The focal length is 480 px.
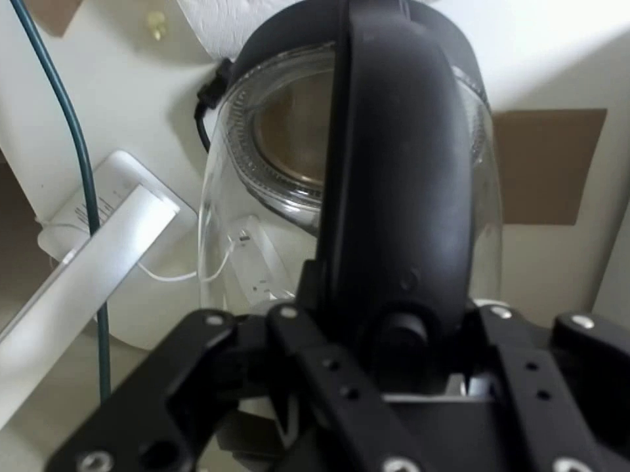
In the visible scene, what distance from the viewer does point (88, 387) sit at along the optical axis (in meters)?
0.614

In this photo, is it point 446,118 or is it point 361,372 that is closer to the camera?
point 361,372

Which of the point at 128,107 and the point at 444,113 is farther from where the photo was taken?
the point at 128,107

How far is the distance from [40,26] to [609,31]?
44.6cm

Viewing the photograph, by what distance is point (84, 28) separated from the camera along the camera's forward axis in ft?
1.308

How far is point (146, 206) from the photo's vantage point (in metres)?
0.325

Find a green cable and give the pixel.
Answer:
(81,145)

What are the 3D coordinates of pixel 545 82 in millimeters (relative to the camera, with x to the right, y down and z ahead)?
(172, -116, 378)

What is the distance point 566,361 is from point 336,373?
54 mm

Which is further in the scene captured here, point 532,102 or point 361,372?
point 532,102

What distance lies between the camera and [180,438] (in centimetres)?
8.3

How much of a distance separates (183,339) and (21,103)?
0.454 metres

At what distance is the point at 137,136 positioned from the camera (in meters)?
0.453

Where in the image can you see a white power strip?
(257,263)

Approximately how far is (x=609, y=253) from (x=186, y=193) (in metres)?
0.406

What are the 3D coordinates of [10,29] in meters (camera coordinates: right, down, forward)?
(-0.270, -0.184, 0.409)

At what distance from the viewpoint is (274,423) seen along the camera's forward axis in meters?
0.118

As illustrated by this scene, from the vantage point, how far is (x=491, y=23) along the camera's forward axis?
0.357m

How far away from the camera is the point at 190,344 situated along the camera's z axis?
10.8 cm
